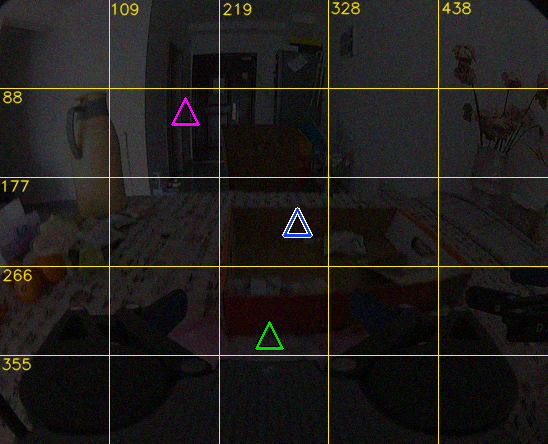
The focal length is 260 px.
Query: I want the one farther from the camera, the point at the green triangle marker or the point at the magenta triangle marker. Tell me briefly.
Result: Farther: the point at the magenta triangle marker
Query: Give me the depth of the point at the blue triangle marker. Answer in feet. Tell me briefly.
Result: 1.5 feet or so.
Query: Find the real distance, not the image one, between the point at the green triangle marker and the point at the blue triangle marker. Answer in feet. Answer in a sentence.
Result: That's roughly 0.8 feet.
